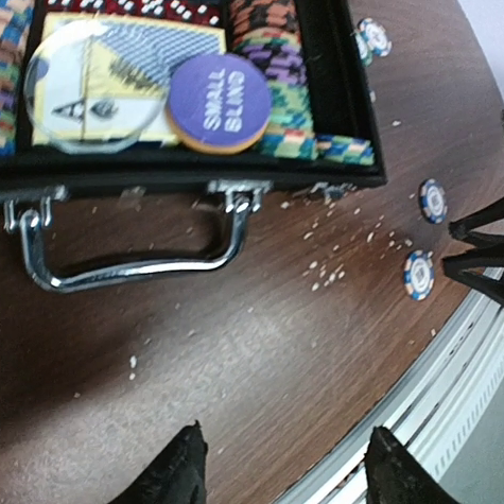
### Ignoring left-right and up-down, how far ahead of the fingers along the approach axis is the silver handle (centimeters)? A rough figure will do. Answer in a sentence.
Along where the gripper points, the separation between its tips and the silver handle is 7 cm.

### The blue-white poker chip at column 432, row 193 left of the gripper? Yes or no?
no

### Across and up/down, how far is the silver handle from where the TCP is pointing (centimeters)? A rough figure will do. Answer in a sentence.
The sideways and vertical offset from the gripper's axis to the silver handle is 7 cm left and 2 cm up.

### What's the forward offset of the blue-white poker chip at column 432, row 193 from the fingertips along the tool axis (centimeters)? A rough figure will do. Answer in a sentence.
The axial distance from the jaws to the blue-white poker chip at column 432, row 193 is 24 cm.

### Vertical misalignment, gripper frame, to the blue-white poker chip at column 432, row 193: how much and which way (centimeters)? A rough figure will do. Answer in a sentence.
From the hand camera's perspective, the blue-white poker chip at column 432, row 193 is offset from the gripper centerline by 2 cm up.

